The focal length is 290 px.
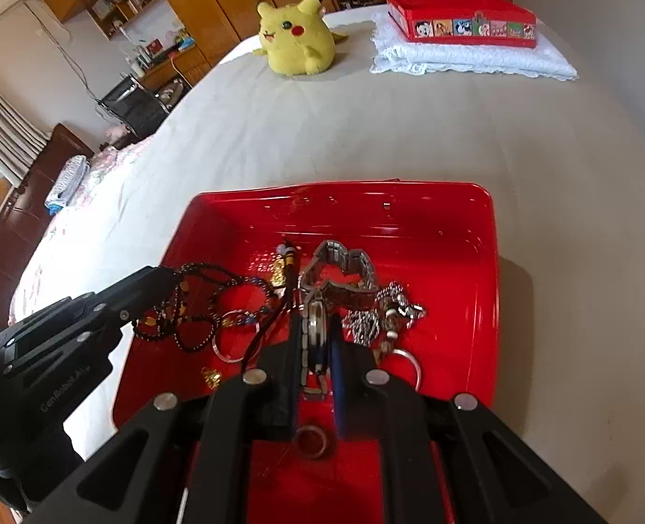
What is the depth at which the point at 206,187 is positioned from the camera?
36.1 centimetres

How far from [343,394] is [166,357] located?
0.212 metres

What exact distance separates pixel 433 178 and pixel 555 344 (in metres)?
0.182

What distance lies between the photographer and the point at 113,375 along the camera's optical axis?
0.269m

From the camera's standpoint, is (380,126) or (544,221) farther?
(380,126)

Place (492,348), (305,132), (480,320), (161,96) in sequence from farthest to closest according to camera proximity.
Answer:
(161,96), (305,132), (480,320), (492,348)

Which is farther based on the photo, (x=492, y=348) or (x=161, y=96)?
(x=161, y=96)

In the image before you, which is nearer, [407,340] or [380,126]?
[407,340]

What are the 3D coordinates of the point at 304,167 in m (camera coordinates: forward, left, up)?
(0.313, 0.020, 0.107)

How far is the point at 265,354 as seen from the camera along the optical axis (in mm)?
93

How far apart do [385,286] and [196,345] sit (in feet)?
0.585

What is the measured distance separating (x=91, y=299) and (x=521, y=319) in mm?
279

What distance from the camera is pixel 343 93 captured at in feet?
1.206

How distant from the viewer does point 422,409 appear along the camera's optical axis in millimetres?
65

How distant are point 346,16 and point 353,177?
2.224ft

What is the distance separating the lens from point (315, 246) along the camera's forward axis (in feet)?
0.836

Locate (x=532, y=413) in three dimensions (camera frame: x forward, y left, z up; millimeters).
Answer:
(136, -143, -104)

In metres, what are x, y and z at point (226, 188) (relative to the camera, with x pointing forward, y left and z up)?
(0.341, 0.120, 0.092)

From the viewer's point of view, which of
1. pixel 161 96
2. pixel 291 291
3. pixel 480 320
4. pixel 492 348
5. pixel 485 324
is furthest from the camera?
pixel 161 96

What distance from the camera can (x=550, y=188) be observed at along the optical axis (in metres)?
0.202

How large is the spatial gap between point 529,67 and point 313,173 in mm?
379

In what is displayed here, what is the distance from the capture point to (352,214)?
8.64 inches

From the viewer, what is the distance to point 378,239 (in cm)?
23.4
